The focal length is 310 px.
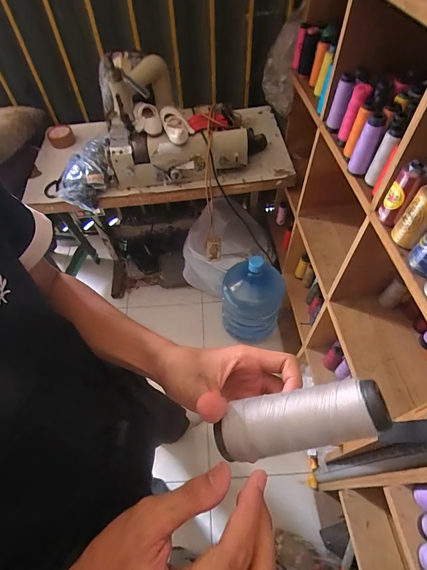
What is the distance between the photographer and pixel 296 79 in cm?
92.7

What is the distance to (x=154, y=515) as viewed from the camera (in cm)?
18.5

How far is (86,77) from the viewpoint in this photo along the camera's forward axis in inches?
47.40

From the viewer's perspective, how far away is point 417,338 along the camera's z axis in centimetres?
77.8

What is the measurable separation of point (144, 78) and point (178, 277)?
2.999 ft

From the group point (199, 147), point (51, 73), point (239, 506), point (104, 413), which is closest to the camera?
point (239, 506)

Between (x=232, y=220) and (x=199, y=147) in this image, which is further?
(x=232, y=220)

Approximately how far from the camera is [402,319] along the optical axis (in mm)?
805

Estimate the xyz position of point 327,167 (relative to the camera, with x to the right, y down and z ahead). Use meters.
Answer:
(0.307, -0.316, 0.825)

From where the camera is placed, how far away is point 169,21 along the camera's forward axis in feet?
3.643

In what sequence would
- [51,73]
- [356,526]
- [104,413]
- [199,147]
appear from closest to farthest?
[104,413] → [356,526] → [199,147] → [51,73]

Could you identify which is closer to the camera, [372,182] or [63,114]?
[372,182]

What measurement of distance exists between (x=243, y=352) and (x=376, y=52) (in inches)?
28.12

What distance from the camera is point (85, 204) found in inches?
40.35

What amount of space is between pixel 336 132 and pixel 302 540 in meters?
1.270

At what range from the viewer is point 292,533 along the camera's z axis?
107.4 centimetres

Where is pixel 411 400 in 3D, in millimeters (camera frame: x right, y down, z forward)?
(444, 260, 693)

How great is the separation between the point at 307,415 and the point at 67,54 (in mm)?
1494

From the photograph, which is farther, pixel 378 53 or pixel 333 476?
pixel 333 476

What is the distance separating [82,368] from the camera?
0.438 meters

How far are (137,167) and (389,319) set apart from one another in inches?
35.11

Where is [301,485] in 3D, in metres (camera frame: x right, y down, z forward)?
(0.333, 0.754, 1.162)

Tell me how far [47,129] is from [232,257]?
0.910 m
